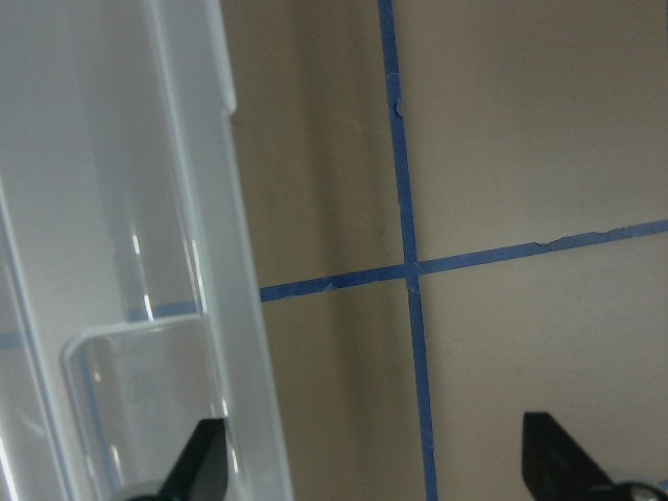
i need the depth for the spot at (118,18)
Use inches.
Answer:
11.2in
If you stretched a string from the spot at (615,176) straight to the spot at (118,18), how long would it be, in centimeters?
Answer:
36.9cm
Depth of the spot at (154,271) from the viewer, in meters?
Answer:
0.311m
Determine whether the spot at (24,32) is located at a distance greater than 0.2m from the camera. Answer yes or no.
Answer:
Yes
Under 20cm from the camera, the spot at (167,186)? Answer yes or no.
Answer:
No
